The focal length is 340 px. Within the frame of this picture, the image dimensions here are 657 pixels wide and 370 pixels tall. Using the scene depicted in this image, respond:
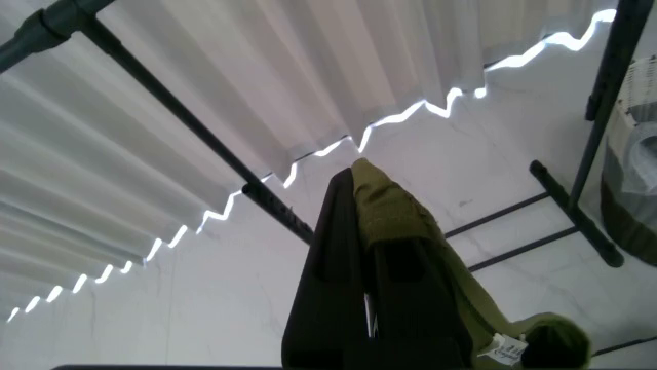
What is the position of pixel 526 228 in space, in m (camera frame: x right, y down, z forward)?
(0.663, 0.145, 1.105)

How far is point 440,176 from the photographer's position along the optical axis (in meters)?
1.338

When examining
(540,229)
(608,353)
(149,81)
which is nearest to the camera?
(149,81)

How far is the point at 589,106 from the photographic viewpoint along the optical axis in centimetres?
72.4

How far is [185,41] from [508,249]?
1.286 m

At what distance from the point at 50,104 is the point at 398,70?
129.6 cm

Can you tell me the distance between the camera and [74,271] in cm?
180.1

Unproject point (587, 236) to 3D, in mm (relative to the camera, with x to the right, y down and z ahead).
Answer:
(796, 158, 1010)

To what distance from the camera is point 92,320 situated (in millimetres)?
1746

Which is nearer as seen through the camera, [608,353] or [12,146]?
[608,353]

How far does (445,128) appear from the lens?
1447 mm

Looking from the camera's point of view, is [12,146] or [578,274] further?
[12,146]

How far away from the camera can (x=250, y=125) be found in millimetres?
1432

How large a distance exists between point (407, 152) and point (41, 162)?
4.852ft

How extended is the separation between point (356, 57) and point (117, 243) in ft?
4.927

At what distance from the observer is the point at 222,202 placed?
68.75 inches

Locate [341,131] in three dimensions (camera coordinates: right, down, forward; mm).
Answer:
(63, -258, 1576)

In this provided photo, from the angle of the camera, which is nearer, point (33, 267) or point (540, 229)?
point (540, 229)

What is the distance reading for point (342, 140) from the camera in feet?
5.340

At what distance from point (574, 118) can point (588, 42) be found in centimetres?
41.3

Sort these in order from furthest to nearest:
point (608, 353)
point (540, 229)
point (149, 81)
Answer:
point (540, 229)
point (608, 353)
point (149, 81)

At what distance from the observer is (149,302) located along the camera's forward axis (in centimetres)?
164.4

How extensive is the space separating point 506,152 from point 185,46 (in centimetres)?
123.2
